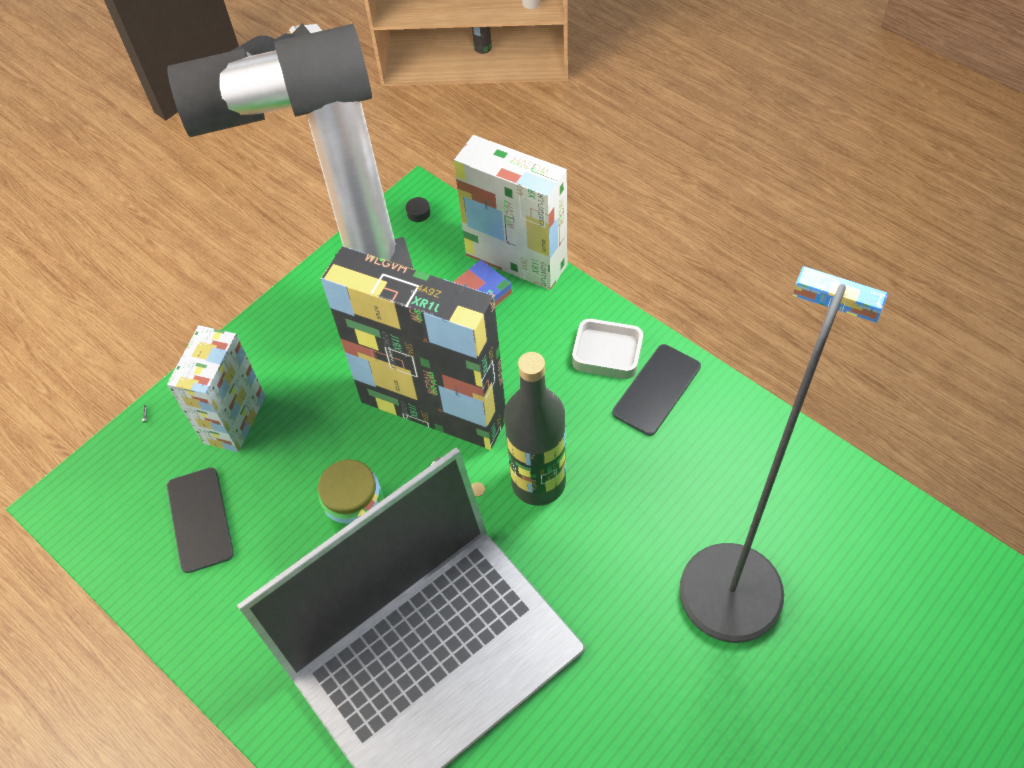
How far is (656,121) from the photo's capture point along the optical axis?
2975 mm

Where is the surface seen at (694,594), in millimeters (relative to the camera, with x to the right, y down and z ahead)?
(234, 270, 1362)

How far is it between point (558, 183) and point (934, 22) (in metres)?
2.024

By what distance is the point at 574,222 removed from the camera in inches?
110.06

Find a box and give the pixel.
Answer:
[217, 388]

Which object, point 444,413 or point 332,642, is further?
point 444,413

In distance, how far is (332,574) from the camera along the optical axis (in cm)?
126.2

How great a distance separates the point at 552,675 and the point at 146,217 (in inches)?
80.31

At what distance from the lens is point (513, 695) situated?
4.302 feet

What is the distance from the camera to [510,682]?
1320 millimetres

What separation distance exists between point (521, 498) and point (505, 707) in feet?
0.938

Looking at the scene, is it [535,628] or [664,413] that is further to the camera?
[664,413]

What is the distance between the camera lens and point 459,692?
51.83 inches

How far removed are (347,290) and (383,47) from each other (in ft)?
6.539

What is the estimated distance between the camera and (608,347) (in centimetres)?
158.8

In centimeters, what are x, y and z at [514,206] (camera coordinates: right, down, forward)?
(0.4, -25.5, 152.7)

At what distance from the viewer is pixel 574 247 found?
9.026 feet

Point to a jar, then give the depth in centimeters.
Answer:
[347, 492], 137.8 centimeters
